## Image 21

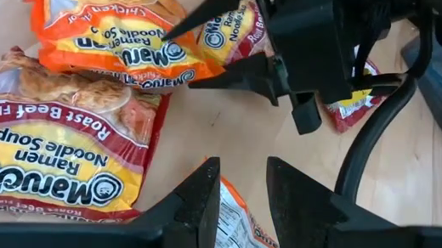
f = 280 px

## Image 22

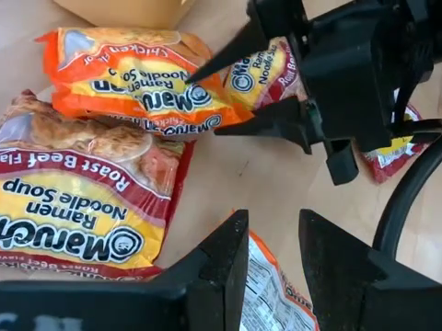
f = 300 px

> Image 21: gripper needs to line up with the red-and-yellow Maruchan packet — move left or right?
left
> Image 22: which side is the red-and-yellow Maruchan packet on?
left
